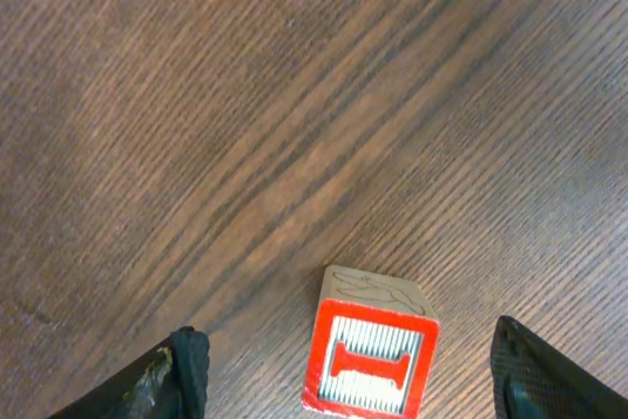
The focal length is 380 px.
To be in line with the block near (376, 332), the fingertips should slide 11 mm to the right.
